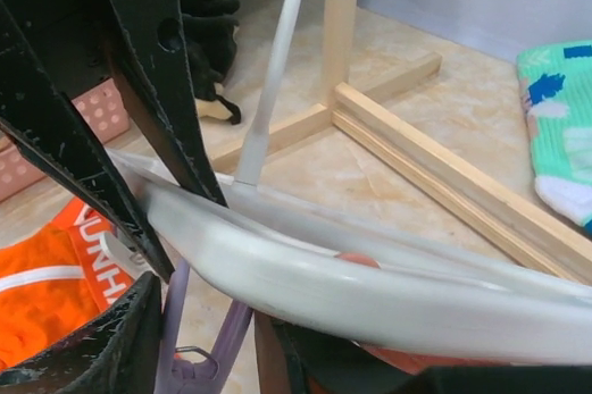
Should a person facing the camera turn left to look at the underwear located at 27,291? no
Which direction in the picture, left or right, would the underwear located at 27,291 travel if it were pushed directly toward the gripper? right
